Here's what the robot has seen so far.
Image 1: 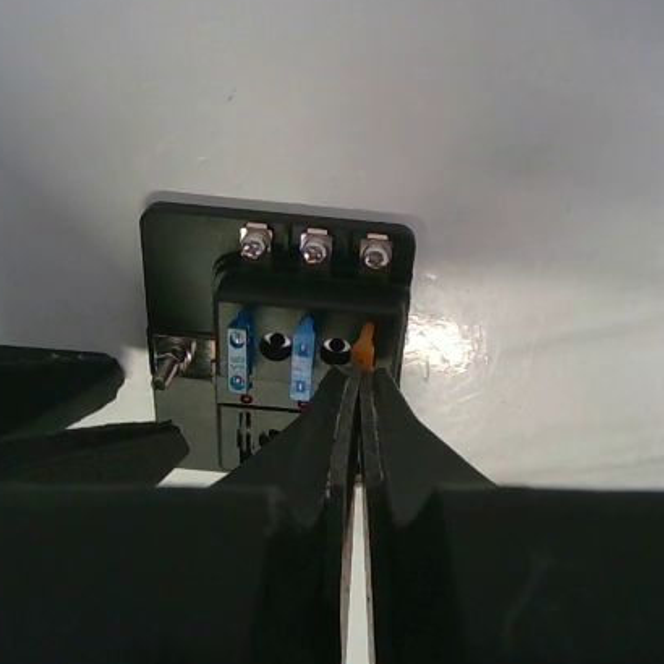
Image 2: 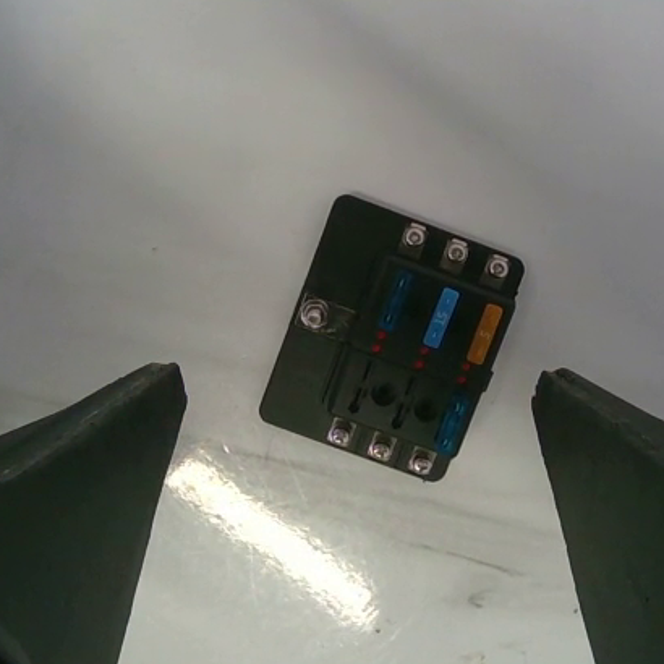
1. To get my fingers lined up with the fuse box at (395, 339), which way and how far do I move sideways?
Right: 1.4 cm.
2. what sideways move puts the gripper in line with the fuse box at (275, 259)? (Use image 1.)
Left: 1.9 cm.
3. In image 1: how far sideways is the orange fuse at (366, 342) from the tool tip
Right: 0.5 cm.
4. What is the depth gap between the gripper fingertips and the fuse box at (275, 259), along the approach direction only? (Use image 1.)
Approximately 3.3 cm.
